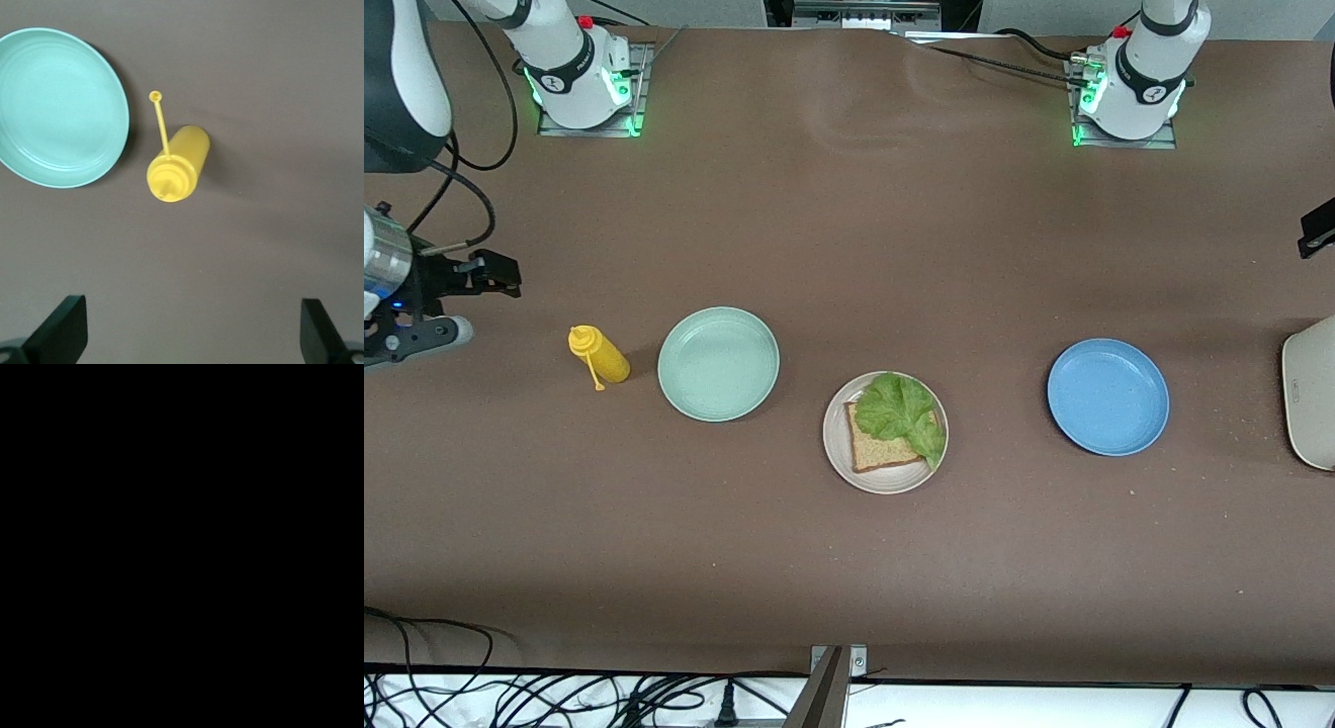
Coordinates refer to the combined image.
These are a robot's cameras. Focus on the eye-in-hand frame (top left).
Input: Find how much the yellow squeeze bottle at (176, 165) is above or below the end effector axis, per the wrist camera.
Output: 2 in up
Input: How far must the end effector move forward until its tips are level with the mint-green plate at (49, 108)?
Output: 13 in
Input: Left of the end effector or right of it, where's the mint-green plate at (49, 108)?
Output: Left
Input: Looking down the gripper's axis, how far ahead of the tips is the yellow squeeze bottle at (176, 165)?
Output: 7 in
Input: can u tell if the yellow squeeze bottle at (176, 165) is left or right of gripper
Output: Left
